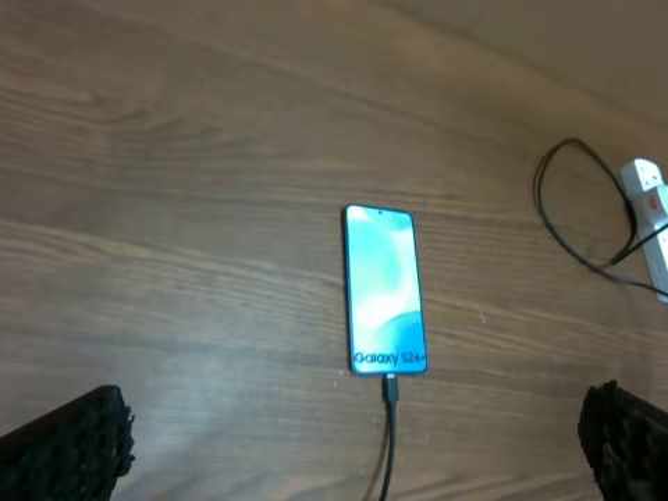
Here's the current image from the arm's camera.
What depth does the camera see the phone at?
40.8 centimetres
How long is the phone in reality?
15.7 centimetres
